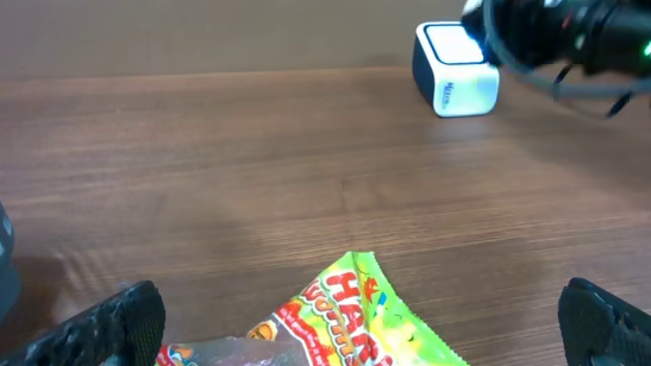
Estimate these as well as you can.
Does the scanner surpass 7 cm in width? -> Yes
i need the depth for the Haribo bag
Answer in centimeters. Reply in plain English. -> Its depth is about 23.3 cm.
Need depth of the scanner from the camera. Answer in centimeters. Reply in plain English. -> Roughly 47.8 cm from the viewpoint.
